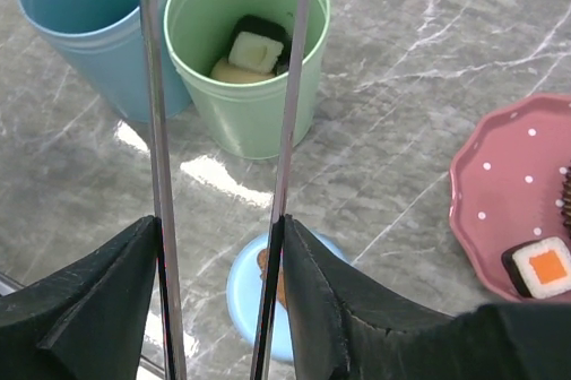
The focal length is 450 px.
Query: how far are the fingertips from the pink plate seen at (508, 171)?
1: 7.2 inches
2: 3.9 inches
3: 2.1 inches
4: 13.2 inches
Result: 4: 13.2 inches
